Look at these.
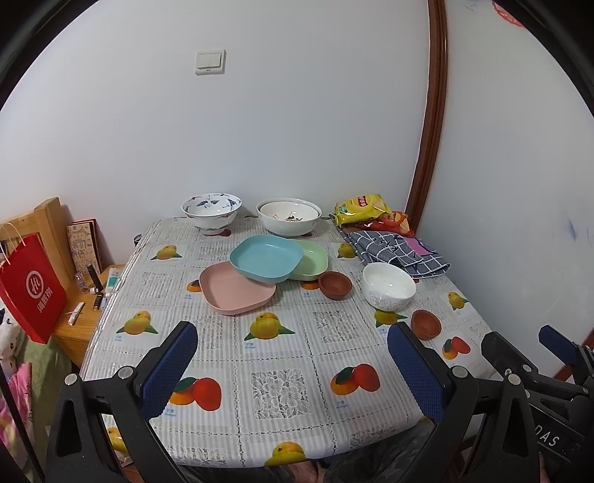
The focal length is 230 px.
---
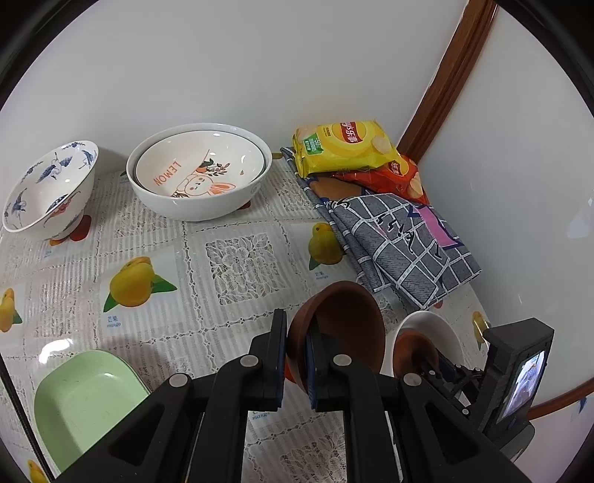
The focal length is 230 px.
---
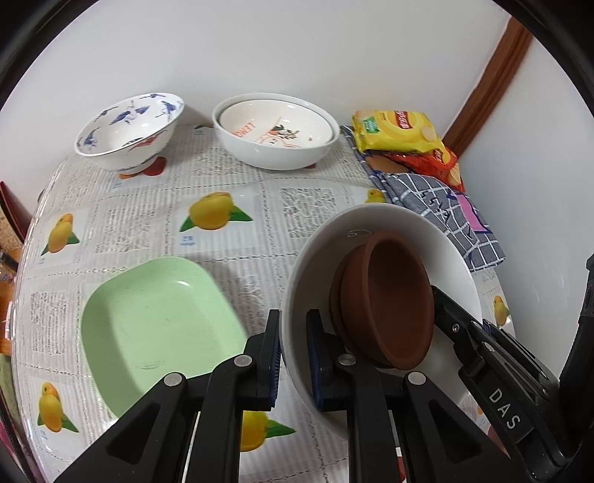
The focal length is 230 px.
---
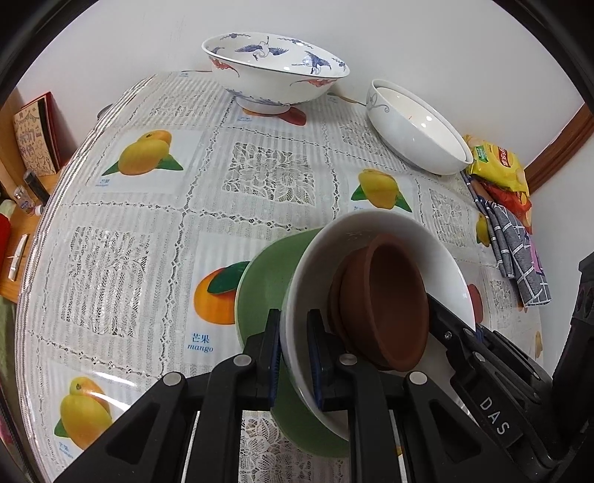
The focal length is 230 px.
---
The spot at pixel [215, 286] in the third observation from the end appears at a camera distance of 0.232 m.
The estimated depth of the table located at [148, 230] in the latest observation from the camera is 0.147 m.
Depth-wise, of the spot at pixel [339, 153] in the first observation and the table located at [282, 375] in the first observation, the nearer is the table located at [282, 375] in the first observation.
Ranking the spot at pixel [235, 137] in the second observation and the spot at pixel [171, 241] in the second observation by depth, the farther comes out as the spot at pixel [235, 137] in the second observation.
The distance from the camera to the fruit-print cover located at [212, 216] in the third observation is 0.256 m.
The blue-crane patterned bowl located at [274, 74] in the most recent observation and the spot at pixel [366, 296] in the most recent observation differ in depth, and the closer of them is the spot at pixel [366, 296] in the most recent observation.
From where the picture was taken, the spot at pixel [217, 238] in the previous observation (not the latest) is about 0.251 m away.
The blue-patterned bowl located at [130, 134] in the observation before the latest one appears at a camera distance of 0.275 m.
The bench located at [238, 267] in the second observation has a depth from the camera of 0.252 m.
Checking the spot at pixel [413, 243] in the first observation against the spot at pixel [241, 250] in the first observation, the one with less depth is the spot at pixel [241, 250] in the first observation.
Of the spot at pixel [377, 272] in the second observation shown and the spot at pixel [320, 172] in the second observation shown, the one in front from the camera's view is the spot at pixel [377, 272] in the second observation shown.
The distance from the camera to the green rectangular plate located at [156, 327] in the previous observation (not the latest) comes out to 0.177 m.
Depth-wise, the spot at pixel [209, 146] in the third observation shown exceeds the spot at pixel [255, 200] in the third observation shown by 0.047 m.
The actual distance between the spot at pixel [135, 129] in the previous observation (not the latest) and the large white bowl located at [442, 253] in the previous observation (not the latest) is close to 0.455 m.
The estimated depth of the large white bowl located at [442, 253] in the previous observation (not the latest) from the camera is 0.122 m.
